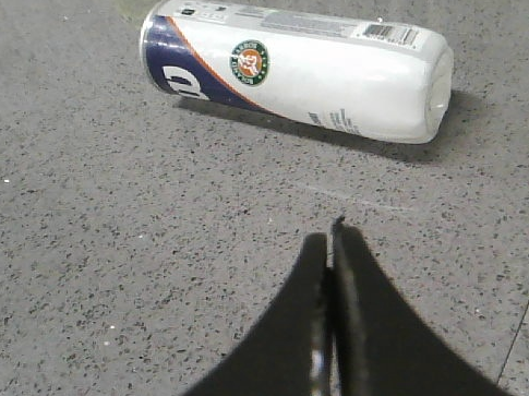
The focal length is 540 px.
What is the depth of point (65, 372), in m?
0.27
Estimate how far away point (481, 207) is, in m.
0.30
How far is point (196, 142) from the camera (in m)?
0.38
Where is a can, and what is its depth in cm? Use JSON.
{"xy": [369, 79], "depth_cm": 30.5}
